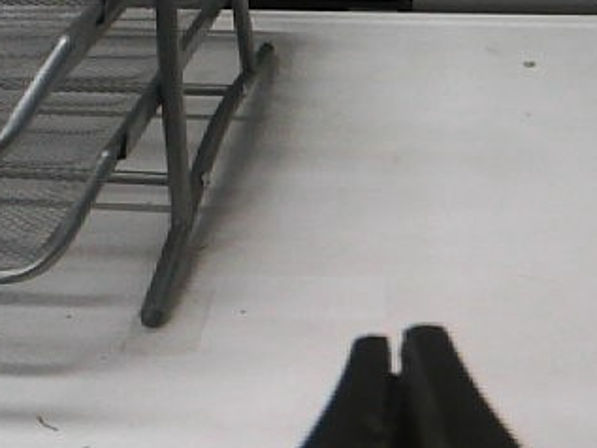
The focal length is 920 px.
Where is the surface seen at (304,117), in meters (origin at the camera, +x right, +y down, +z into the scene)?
(0.003, -0.063, 0.551)

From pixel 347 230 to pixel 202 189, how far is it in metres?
0.077

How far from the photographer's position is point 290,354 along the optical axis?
15.04 inches

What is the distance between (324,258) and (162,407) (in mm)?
108

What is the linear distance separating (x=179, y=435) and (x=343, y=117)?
0.251m

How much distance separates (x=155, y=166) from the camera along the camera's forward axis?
0.481m

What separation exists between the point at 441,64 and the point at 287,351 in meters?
0.287

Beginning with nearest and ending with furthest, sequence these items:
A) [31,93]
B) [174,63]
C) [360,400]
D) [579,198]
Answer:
[360,400] < [31,93] < [174,63] < [579,198]

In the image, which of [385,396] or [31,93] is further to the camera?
[31,93]

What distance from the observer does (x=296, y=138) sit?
532mm

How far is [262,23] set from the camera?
673 mm

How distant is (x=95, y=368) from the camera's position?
15.08 inches

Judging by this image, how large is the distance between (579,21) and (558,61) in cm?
7.2

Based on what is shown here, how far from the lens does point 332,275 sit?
16.67 inches

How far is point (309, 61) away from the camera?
0.619 m

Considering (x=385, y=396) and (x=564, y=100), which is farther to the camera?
(x=564, y=100)

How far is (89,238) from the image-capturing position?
45.9 cm

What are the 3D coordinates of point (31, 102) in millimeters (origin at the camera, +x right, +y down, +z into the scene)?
(-87, -40, 313)

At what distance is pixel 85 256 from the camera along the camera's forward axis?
44.6 cm

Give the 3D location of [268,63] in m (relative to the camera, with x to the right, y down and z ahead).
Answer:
(-0.020, -0.107, 0.613)

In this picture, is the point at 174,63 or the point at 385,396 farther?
the point at 174,63

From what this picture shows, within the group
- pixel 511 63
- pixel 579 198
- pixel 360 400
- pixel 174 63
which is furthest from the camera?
pixel 511 63

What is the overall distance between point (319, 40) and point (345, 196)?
202 millimetres
